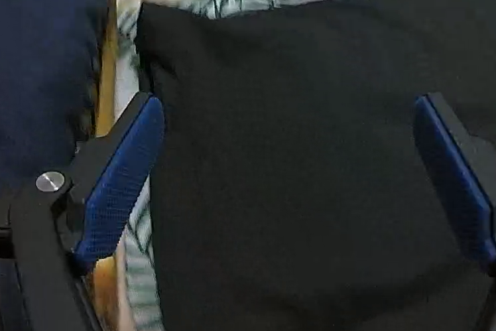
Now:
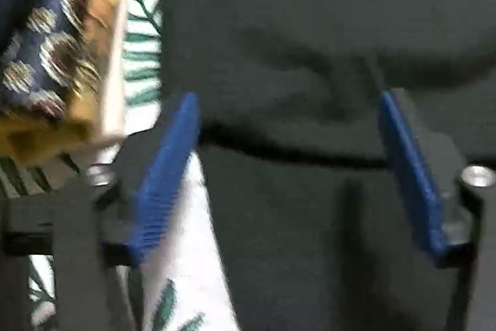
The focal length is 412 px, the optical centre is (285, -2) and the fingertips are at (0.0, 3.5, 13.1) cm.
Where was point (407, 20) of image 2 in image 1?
[379, 252]
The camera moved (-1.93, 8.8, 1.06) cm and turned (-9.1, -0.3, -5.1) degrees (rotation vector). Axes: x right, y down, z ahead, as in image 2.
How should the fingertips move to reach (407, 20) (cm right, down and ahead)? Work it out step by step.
Match in image 1: (379, 252)
Lens distortion: too large to triangulate
Depth by eye ≈ 17.8 cm
Right of the camera ≈ 5.5 cm
Down from the camera ≈ 1.0 cm
From the fingertips = (right, down, depth) − fingertips = (5.5, 1.0, 17.8) − (0.0, 3.5, 13.1) = (5.5, -2.5, 4.7) cm
If I closed now, would that point be between the fingertips? no
